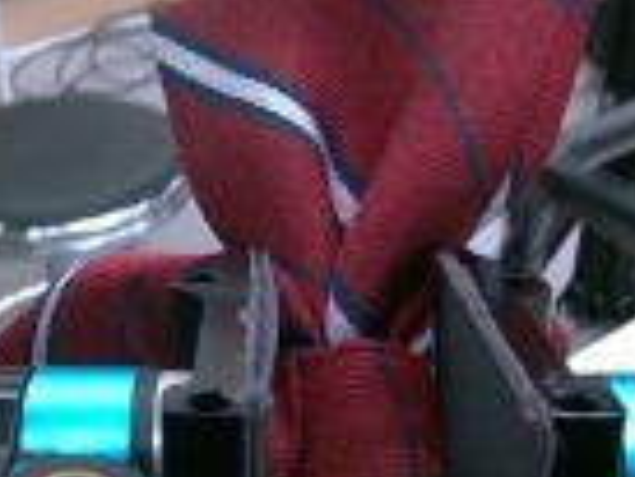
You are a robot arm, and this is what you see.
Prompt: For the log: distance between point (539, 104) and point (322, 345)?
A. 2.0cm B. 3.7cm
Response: B

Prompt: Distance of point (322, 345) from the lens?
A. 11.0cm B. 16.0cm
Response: A

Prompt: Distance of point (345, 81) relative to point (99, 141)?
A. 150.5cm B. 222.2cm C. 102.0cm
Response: C

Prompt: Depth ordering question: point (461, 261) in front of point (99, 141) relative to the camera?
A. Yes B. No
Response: A

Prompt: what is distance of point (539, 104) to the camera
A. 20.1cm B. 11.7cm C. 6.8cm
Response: B

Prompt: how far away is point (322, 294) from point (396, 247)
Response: 1.0cm

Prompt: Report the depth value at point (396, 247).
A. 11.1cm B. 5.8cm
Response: A

